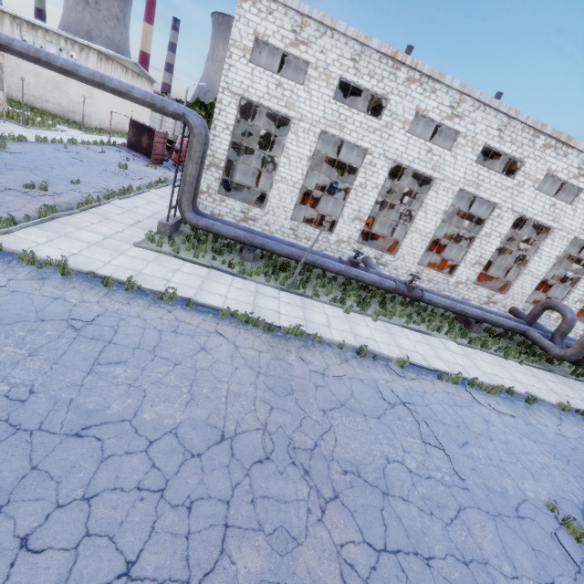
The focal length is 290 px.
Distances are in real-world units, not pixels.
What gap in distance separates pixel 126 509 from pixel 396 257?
18505 mm

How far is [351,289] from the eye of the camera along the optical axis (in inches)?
614

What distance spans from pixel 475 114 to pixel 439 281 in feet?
32.4

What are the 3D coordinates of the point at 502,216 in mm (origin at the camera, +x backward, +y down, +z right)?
(-18375, -4737, 13236)

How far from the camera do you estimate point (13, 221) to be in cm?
954

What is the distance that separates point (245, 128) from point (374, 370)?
999 inches

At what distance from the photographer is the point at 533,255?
19766 millimetres

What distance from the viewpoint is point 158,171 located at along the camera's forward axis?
2639 centimetres

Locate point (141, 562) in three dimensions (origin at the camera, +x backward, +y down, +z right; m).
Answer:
(-3.70, 3.43, -1.90)

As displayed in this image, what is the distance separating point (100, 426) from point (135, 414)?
553 millimetres

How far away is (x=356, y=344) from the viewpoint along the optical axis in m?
10.7

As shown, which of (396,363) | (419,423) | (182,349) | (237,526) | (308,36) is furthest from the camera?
(308,36)

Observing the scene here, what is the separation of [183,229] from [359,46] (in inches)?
496

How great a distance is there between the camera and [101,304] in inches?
306

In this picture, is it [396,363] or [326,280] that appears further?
[326,280]

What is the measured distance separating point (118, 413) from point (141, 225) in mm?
10560

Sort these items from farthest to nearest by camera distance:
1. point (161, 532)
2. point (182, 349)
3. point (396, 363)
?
point (396, 363)
point (182, 349)
point (161, 532)

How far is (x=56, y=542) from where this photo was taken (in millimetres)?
3594

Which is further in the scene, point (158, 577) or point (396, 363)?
point (396, 363)

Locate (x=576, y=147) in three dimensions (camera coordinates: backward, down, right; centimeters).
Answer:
(-1655, -820, 1611)

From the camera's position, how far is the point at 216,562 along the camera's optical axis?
395 cm

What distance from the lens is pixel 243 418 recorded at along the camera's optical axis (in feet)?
20.2
